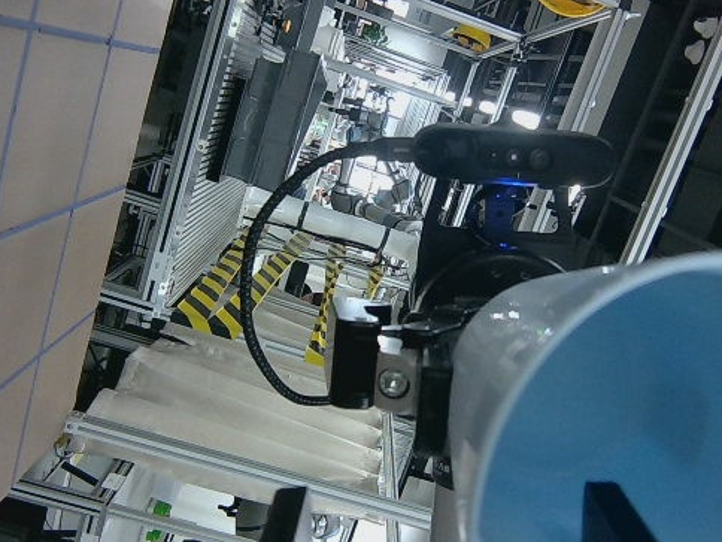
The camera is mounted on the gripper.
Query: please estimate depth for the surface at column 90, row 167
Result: 103.8 cm
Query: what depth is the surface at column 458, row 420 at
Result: 17.2 cm
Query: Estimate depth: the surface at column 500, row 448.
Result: 19.3 cm
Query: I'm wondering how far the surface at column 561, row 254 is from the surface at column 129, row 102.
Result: 97.1 cm
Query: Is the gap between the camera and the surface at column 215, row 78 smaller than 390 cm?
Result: yes
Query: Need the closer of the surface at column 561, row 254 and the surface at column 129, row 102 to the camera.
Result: the surface at column 561, row 254
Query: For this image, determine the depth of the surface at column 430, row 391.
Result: 20.7 cm
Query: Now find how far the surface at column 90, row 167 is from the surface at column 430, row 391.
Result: 94.9 cm
